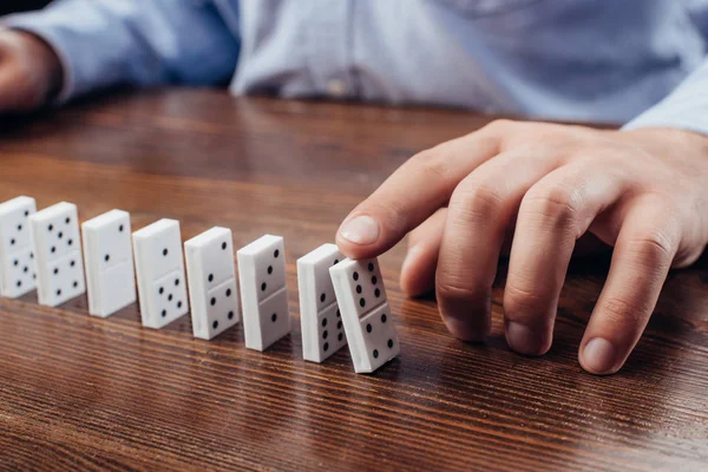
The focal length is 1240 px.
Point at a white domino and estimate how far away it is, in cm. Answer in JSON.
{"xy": [319, 305], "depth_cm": 50.2}
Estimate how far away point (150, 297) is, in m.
0.533
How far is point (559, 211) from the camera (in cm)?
49.2
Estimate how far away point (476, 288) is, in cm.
49.6
